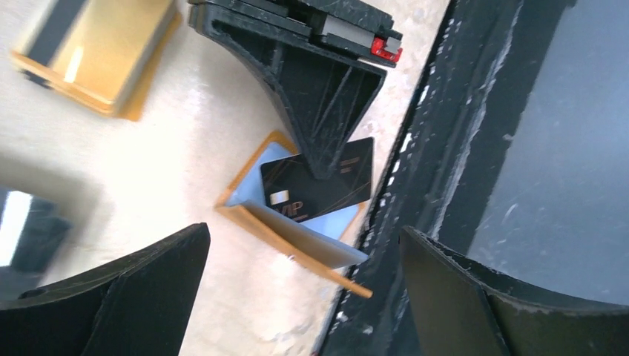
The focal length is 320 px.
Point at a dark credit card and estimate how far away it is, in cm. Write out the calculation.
Position in the image: (304, 196)
Edge pixels: (265, 196), (371, 170)
Apparent size = sqrt((371 - 265)^2 + (196 - 170)^2) = 109 px
Real size ≈ 8.1 cm
Distance = focal length * real size / apparent size = 320 * 8.1 / 109 = 23.8 cm
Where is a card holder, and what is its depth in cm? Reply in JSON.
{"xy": [306, 241], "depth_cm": 20.6}
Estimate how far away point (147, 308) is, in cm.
9.5
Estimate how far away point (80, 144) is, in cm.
21.6
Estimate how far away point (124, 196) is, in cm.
22.8
